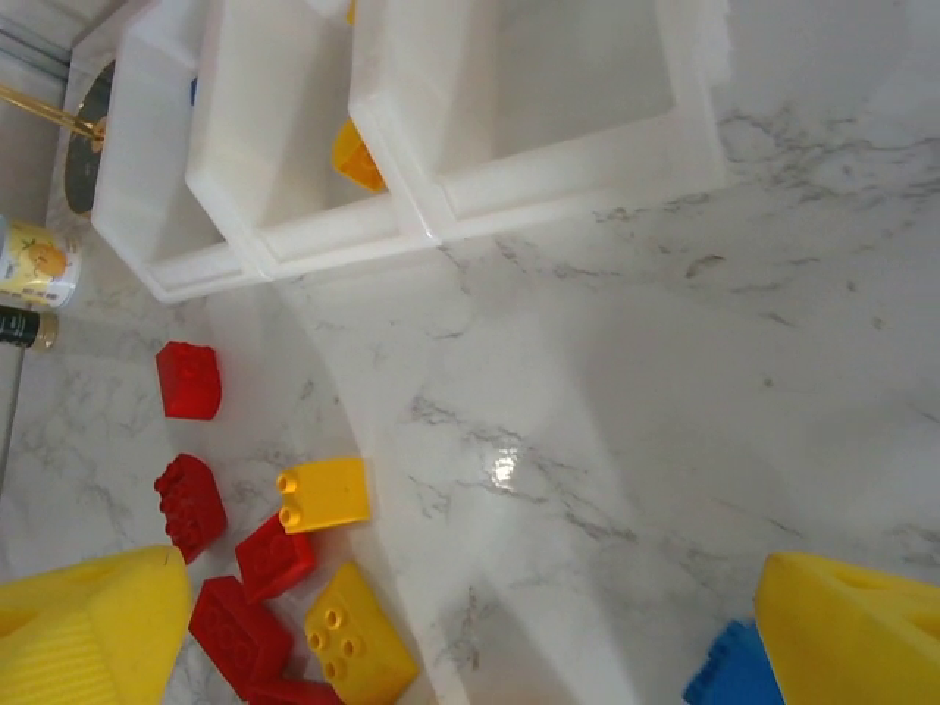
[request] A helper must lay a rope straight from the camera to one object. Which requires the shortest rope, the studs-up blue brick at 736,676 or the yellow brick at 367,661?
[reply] the studs-up blue brick
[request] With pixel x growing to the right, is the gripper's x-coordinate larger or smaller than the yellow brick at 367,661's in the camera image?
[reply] larger
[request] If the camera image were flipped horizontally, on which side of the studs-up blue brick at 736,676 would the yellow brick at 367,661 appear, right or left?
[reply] right
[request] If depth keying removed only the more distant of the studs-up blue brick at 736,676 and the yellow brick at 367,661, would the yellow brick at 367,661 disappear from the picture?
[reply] yes
